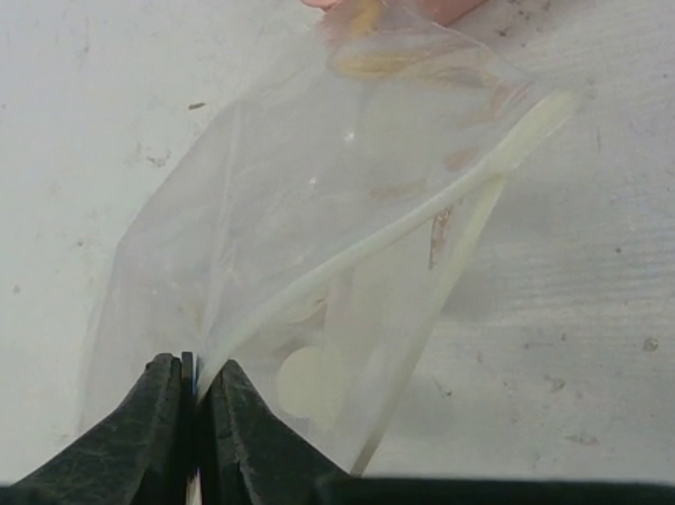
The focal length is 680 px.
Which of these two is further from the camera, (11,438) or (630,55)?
(11,438)

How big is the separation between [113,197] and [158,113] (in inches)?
2.48

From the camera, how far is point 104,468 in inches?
3.08

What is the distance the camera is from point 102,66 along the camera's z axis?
0.46m

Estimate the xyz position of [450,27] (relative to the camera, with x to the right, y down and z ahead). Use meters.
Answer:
(0.052, -0.108, 0.348)

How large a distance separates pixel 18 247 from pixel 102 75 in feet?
0.46

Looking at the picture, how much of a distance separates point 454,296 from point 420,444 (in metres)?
0.07

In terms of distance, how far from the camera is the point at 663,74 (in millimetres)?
303

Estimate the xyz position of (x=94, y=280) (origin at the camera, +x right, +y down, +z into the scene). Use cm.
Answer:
(-16.0, 1.8, 43.0)

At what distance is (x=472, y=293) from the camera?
32.0cm

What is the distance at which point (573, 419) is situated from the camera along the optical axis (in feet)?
0.96

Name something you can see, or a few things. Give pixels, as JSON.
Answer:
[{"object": "clear zip-top bag", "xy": [317, 210]}]

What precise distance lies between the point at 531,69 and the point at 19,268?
14.13 inches

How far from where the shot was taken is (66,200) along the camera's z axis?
1.501ft

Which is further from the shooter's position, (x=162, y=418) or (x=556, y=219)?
(x=556, y=219)

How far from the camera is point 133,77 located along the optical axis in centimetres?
44.6

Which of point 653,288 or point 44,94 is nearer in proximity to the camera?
point 653,288

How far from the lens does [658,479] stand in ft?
0.90
